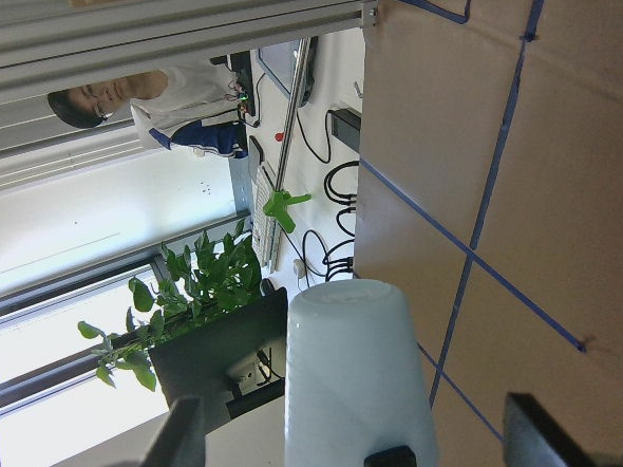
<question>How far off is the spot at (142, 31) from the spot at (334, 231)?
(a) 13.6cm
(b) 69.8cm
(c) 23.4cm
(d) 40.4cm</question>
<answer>b</answer>
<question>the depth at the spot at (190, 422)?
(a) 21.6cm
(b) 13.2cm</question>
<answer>b</answer>
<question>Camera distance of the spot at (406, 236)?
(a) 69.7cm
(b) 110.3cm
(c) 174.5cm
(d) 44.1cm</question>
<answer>a</answer>
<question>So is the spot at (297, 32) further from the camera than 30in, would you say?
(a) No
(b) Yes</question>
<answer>a</answer>
